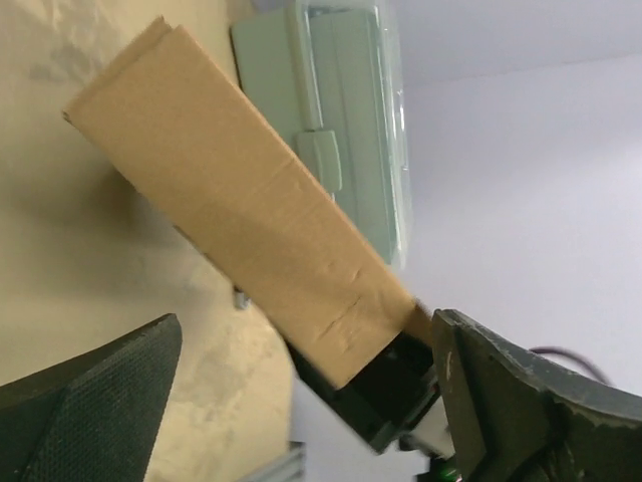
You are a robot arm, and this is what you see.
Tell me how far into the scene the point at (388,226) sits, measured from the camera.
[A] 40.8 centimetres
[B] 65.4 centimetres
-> B
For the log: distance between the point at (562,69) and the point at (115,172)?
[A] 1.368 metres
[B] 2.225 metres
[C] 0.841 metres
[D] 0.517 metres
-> C
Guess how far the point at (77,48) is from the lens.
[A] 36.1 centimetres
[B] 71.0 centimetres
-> A
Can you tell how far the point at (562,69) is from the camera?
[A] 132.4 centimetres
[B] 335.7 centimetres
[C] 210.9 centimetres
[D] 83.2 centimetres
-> D
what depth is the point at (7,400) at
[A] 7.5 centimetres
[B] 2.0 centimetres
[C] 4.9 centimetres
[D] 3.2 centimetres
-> A
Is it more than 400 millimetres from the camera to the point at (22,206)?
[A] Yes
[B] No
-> B
